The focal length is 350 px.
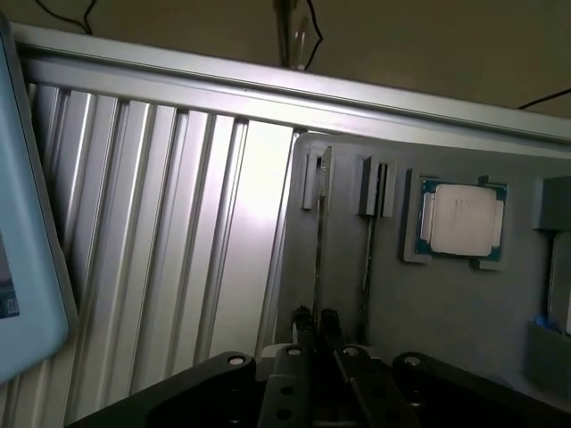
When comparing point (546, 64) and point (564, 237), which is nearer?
point (564, 237)

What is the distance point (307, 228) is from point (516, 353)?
0.510ft

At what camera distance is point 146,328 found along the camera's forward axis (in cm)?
23.3

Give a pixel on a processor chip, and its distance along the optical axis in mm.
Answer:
[463,218], 210 mm

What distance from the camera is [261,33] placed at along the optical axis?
106.6cm

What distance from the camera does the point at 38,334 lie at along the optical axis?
19.5cm

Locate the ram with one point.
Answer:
(318, 242)

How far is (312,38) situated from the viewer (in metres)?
1.071

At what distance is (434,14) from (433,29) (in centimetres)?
4.7

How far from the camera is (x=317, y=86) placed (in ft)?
0.757

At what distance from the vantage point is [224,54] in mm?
1063

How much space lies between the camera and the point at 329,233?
224 millimetres

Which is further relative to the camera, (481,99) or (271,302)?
(481,99)

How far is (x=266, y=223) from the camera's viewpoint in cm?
23.3

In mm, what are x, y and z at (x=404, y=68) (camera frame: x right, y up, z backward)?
(370, 463, -1078)

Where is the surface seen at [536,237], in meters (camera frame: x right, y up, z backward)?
(0.161, -0.013, -0.222)

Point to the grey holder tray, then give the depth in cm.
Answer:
[447,331], 22.2 cm

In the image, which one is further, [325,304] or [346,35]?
[346,35]

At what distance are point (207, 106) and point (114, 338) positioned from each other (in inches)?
6.53

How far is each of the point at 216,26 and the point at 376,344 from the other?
3.625 feet
